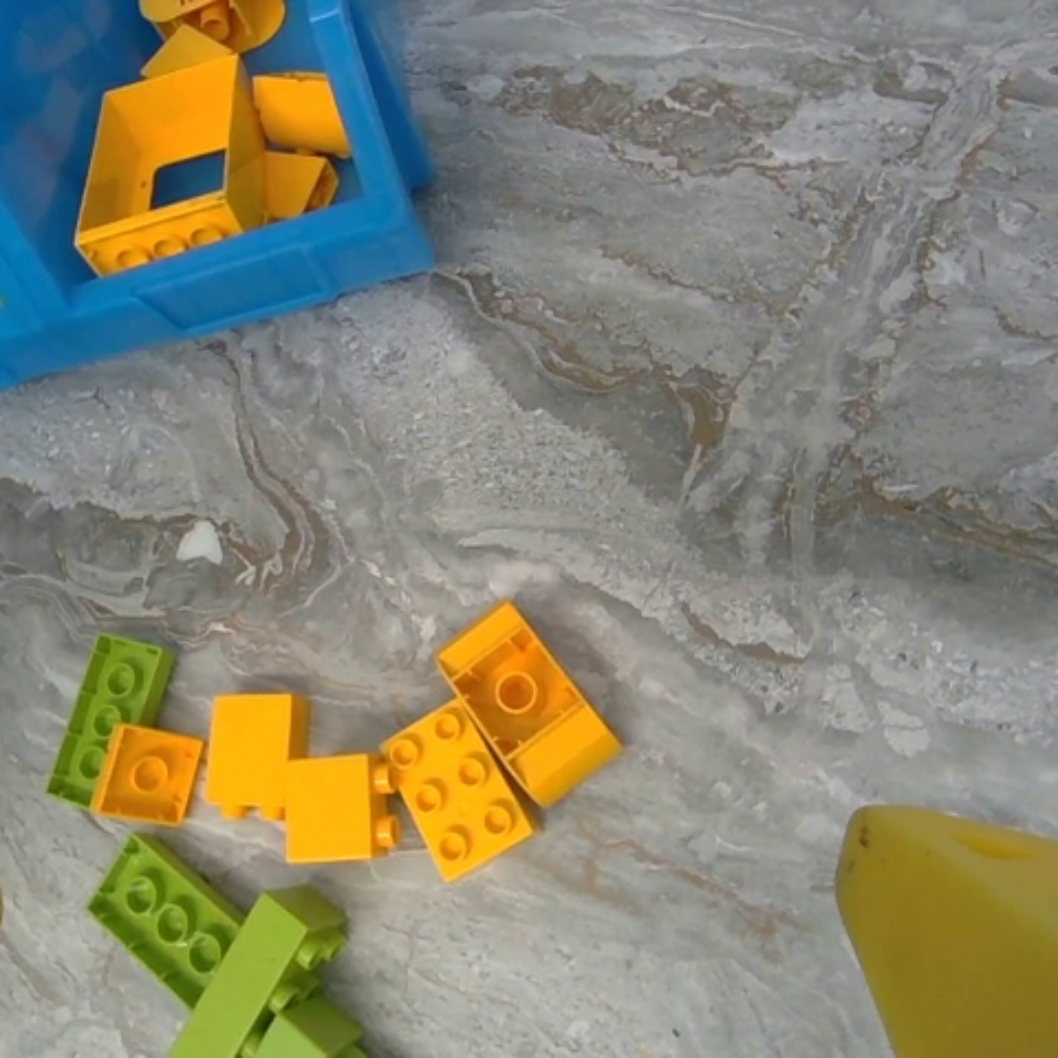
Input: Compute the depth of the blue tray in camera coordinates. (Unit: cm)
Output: 33
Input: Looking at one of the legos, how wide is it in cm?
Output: 3
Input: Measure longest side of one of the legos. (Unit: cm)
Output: 5
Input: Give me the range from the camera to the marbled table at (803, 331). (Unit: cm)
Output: 30
